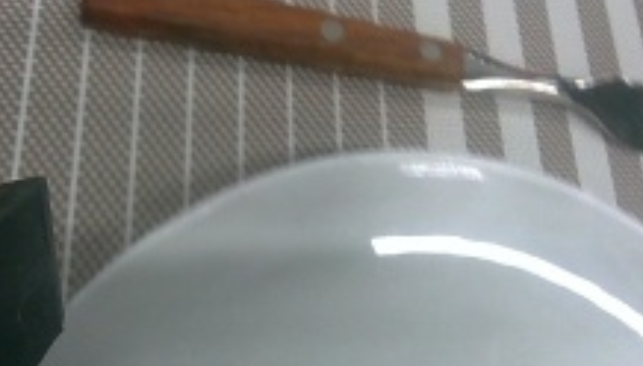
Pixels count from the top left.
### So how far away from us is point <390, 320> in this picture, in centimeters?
Approximately 14.8 cm.

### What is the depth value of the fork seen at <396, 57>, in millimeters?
Depth: 171 mm.

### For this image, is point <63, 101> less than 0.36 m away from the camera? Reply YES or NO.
YES

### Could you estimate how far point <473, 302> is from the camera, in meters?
I'd estimate 0.154 m.

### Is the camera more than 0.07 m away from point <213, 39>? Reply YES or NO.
YES

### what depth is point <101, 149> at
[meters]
Close to 0.152 m.

